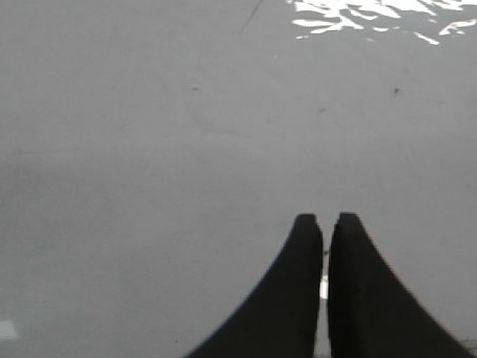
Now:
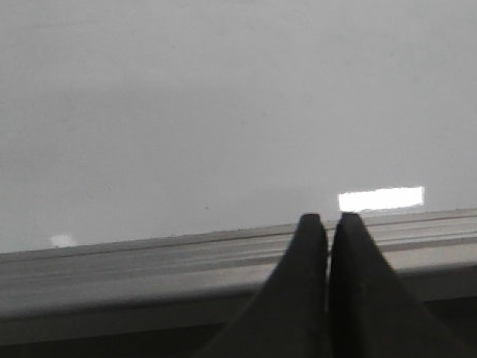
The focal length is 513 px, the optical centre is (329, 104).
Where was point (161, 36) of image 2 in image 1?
[141, 164]
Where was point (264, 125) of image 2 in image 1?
[237, 255]
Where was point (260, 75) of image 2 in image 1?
[236, 204]
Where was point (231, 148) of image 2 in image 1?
[202, 279]
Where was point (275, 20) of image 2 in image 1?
[252, 150]
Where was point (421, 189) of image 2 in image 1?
hidden
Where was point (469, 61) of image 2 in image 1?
[434, 194]
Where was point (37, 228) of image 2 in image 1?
out of view
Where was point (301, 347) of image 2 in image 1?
on the gripper
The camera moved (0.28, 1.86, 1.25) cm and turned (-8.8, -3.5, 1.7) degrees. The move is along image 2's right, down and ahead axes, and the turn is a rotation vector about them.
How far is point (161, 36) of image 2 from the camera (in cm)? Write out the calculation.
Same point in image 1: (141, 164)
Lens distortion: small
Without the rotation = (141, 164) rotated by (8.8, 3.5, -1.7) degrees = (178, 89)
Shift in y = 89 − 36 = 53 px
Pixels from centre = 89 − 104 = -15 px
Depth = (focal length × move down − pixels from centre × move ahead) / shift = (513 × 1.86 − (-15) × 1.25) / 53 = (954.18 − (-18.75)) / 53 = 972.93 / 53 = 18.4 cm
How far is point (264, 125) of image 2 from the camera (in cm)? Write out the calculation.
Same point in image 1: (237, 255)
Lens distortion: small
Without the rotation = (237, 255) rotated by (8.8, 3.5, -1.7) degrees = (275, 174)
Shift in y = 174 − 125 = 49 px
Pixels from centre = 174 − 104 = 70 px
Depth = (focal length × move down − pixels from centre × move ahead) / shift = (513 × 1.86 − 70 × 1.25) / 49 = (954.18 − 87.5) / 49 = 866.68 / 49 = 17.7 cm
